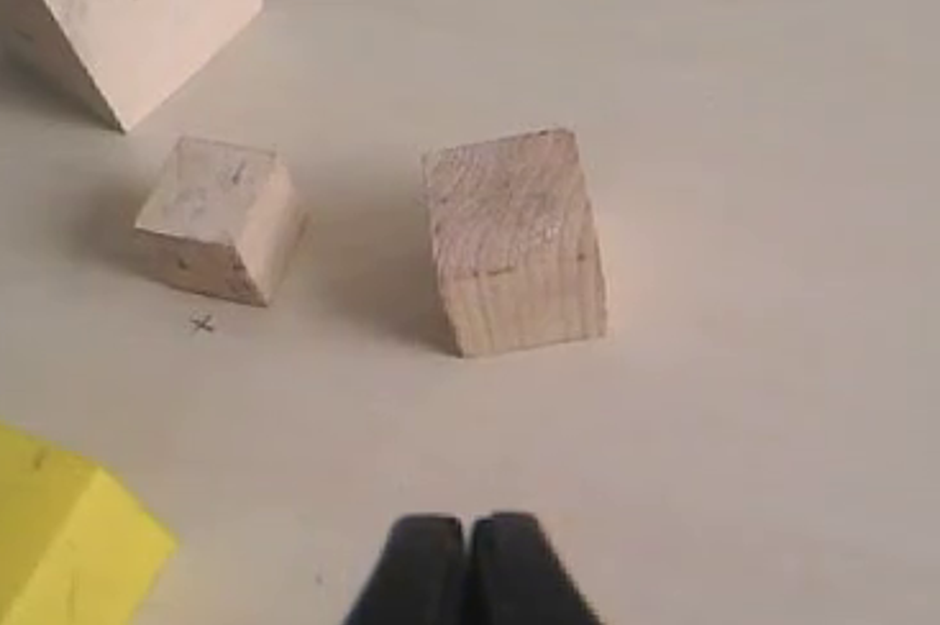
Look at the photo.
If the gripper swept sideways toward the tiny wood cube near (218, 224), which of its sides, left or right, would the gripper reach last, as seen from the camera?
left

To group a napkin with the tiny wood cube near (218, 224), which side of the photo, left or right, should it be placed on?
left

